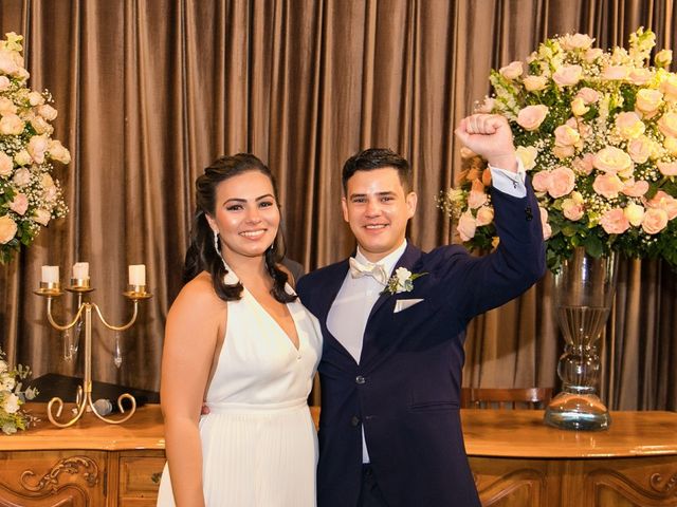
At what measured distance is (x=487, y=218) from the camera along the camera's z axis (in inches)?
133

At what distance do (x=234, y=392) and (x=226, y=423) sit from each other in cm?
10

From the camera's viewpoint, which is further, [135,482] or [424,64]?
[424,64]

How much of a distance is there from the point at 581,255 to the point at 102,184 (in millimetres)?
2630

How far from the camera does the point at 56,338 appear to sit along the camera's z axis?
4777 millimetres

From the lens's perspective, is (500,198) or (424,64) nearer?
(500,198)

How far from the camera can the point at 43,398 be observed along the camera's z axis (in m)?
3.83

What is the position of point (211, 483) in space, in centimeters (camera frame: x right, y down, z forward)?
(-40, 73, 276)

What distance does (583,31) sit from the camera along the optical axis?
200 inches

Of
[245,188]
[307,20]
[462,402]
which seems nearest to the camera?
[245,188]

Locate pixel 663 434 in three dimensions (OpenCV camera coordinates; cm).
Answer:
(128, 71, 344)

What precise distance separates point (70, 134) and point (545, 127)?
8.59ft

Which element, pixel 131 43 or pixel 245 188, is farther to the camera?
pixel 131 43

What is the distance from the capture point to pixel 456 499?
270 centimetres

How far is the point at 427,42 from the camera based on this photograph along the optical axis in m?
4.95

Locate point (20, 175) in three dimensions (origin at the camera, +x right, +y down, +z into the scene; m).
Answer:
(-1.24, -0.30, 3.41)

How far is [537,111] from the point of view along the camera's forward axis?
3186 millimetres

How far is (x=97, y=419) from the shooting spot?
3.52 m

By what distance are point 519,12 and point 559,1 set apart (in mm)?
236

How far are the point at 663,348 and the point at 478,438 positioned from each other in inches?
93.9

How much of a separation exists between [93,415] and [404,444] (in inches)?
59.1

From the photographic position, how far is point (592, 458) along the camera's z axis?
3.18 meters

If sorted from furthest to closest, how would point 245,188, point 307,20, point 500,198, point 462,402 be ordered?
1. point 307,20
2. point 462,402
3. point 245,188
4. point 500,198
